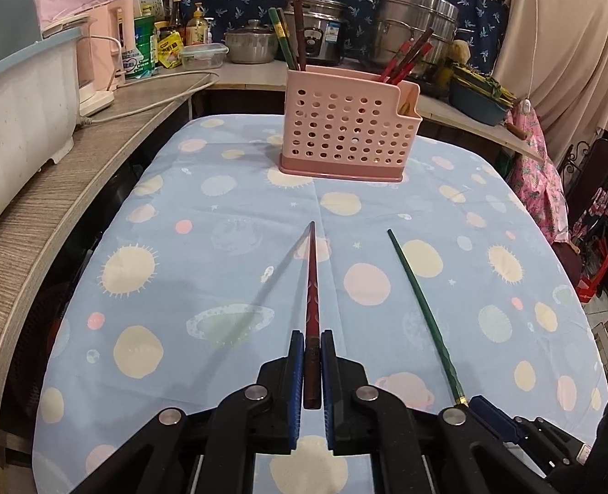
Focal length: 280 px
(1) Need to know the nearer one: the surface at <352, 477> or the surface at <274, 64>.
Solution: surface at <352, 477>
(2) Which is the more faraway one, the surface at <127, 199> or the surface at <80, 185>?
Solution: surface at <127, 199>
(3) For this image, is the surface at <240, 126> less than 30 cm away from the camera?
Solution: no
